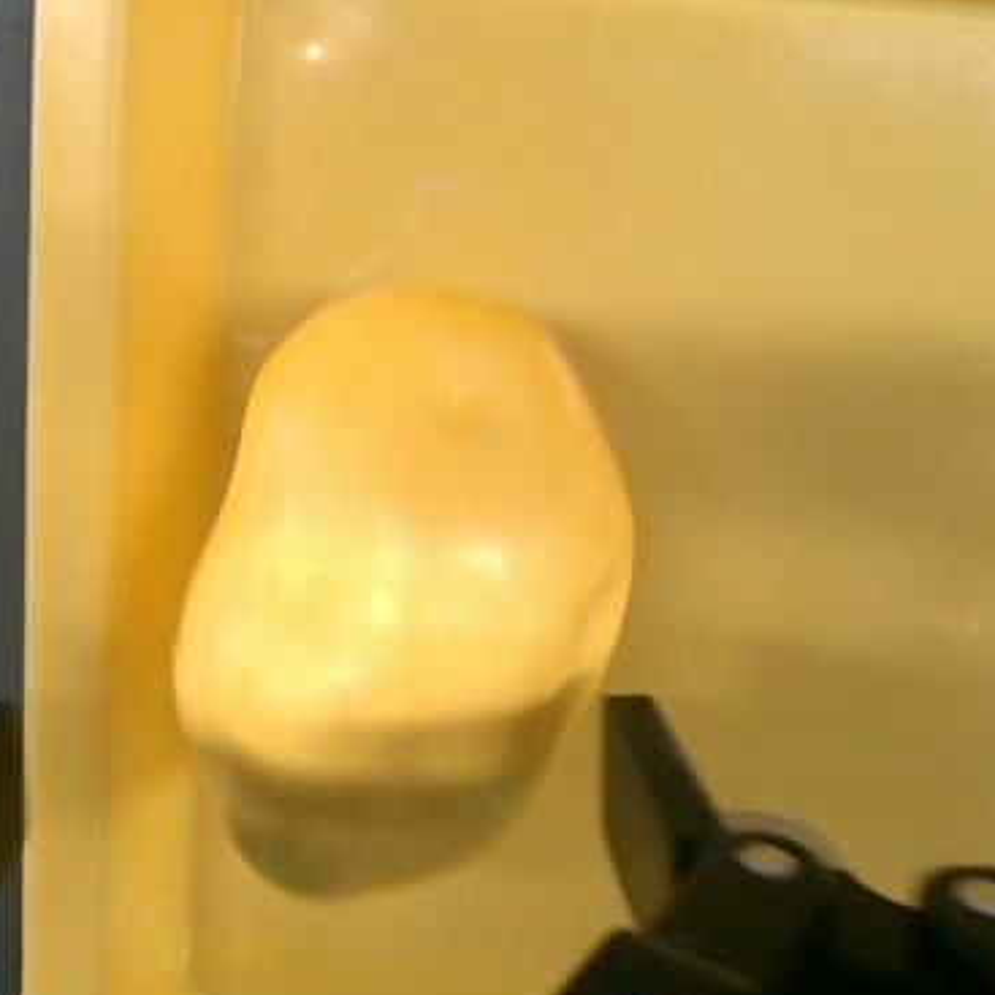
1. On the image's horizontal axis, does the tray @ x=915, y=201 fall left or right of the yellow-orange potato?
right
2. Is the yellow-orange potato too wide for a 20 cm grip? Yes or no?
no
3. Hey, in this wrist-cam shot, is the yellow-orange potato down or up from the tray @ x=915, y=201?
down
